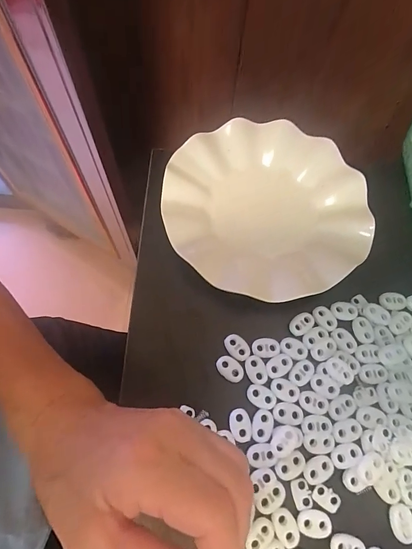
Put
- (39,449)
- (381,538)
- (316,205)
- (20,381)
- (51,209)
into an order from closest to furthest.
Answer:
1. (39,449)
2. (20,381)
3. (381,538)
4. (316,205)
5. (51,209)

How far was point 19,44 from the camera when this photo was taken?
0.394 metres

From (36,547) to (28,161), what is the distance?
732 mm

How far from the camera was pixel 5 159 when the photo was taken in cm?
80.8

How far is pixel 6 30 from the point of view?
0.398m

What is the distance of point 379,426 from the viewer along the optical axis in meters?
0.243

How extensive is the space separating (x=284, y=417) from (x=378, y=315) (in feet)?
0.382

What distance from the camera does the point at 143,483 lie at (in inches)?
5.59

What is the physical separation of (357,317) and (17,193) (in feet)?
3.569

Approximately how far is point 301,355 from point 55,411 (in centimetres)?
17.9

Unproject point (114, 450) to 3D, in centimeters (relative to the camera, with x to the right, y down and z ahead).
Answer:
(-4.3, 8.1, 15.1)

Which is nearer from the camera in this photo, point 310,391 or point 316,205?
point 310,391

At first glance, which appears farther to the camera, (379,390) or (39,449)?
(379,390)

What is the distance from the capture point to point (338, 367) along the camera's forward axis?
0.253 metres

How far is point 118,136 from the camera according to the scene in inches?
32.03

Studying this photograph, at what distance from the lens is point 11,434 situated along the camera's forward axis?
179 mm

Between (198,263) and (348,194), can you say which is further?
(348,194)

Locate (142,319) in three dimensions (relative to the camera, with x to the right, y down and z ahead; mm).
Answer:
(-52, 37, 269)

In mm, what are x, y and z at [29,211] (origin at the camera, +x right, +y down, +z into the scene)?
(-632, -226, 1169)

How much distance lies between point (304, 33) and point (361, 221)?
0.719 ft

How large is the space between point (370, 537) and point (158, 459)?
0.585 ft

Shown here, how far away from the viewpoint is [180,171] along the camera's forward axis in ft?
1.004

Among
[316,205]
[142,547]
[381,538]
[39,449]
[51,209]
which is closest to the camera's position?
[142,547]
